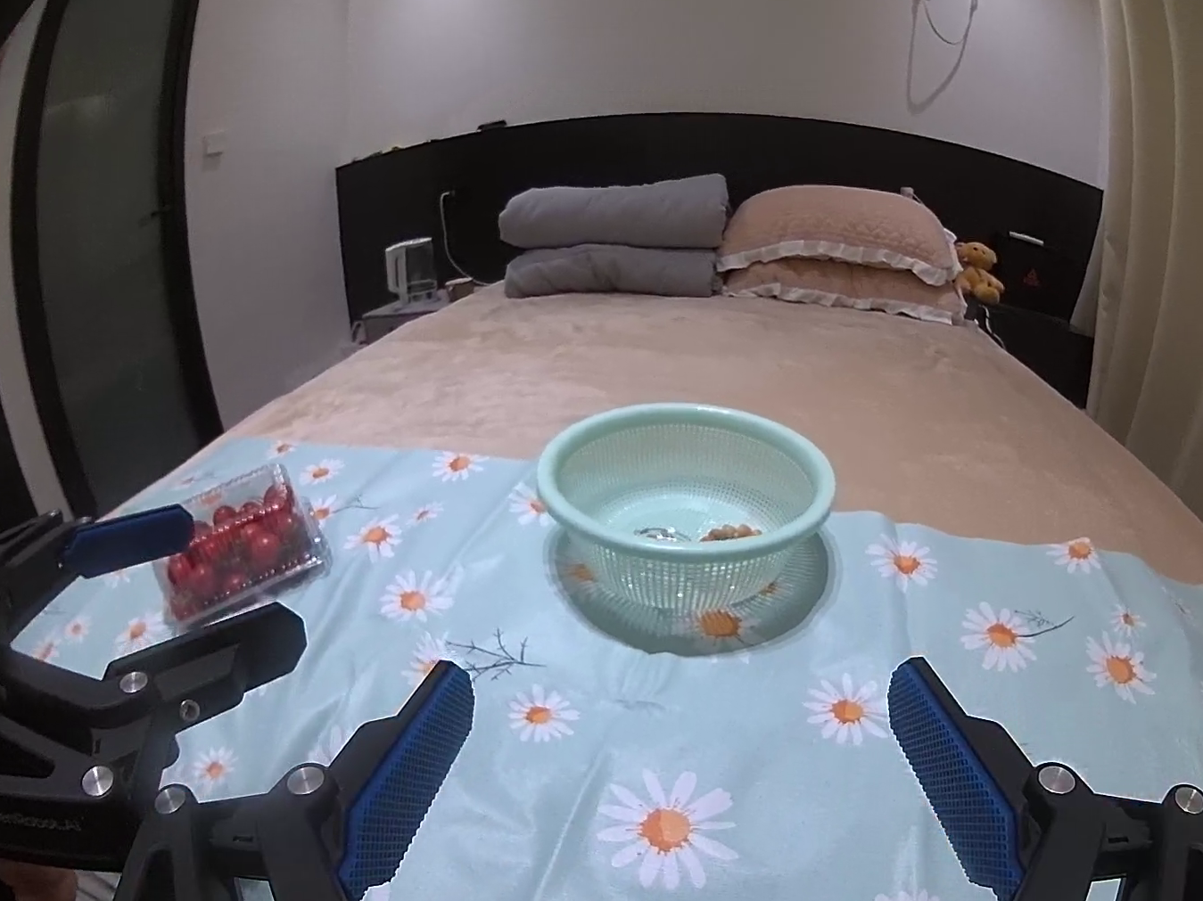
**What's the actual width across the basket at (638, 483)?
A) 17.7 cm
B) 8.8 cm**
A

**Between the basket at (638, 483) and the daisy-print cloth at (667, 865), which is nearer the lens?
A) the daisy-print cloth
B) the basket**
A

**Between the basket at (638, 483) and the daisy-print cloth at (667, 865), what's the distance?
A) 17.0 cm
B) 8.8 cm
C) 32.7 cm
D) 62.8 cm**
C

